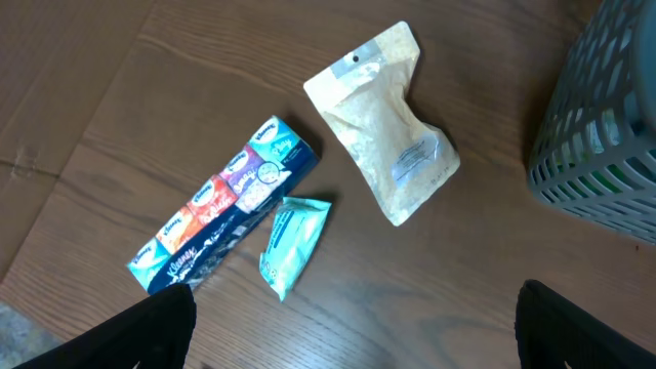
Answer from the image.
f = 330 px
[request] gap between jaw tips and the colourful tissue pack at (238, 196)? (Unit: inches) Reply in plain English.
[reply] Approximately 12.9in.
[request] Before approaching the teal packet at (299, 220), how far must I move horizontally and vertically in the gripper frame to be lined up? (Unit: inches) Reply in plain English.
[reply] Go 1.4in to the left and 5.5in down.
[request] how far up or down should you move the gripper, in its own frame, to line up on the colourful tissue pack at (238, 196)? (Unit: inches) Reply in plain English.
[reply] Move the gripper 4.6in down.
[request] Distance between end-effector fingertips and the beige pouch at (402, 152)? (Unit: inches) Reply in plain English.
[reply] I'd put it at 12.6in.
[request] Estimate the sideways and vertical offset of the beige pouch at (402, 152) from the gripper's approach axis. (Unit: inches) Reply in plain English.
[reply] Move 3.3in to the right and 2.6in down.
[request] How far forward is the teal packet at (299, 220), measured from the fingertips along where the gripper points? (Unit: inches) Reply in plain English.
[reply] 10.4in more.
